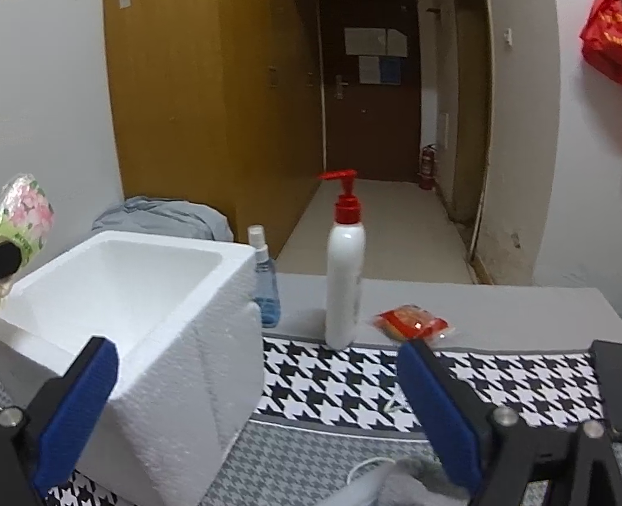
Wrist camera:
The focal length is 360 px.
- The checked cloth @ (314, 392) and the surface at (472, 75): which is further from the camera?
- The surface at (472, 75) is the more distant one.
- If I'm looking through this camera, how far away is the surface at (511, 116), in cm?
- Depth: 146.7 cm.
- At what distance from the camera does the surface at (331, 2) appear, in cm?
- Depth: 309.3 cm.
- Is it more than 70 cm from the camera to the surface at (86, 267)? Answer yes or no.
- no
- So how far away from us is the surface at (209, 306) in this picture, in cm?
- The depth is 21.5 cm.
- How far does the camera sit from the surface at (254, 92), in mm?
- 1601 mm or so.
